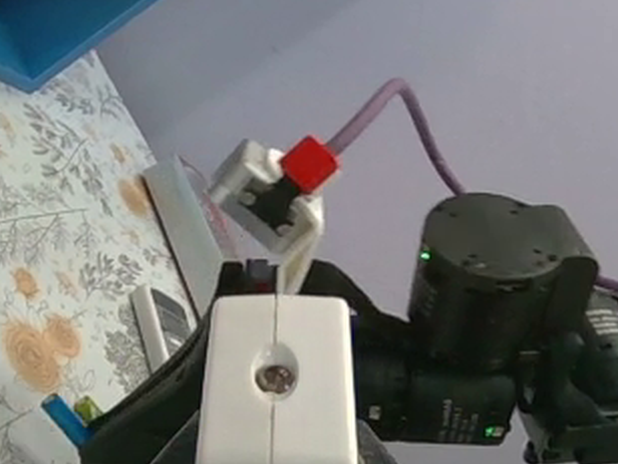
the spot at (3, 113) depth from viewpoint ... 570 millimetres
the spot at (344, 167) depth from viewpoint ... 819 millimetres
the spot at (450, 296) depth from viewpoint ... 315 millimetres
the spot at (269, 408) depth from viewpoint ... 93 millimetres
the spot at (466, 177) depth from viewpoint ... 793 millimetres
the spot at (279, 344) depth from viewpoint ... 101 millimetres
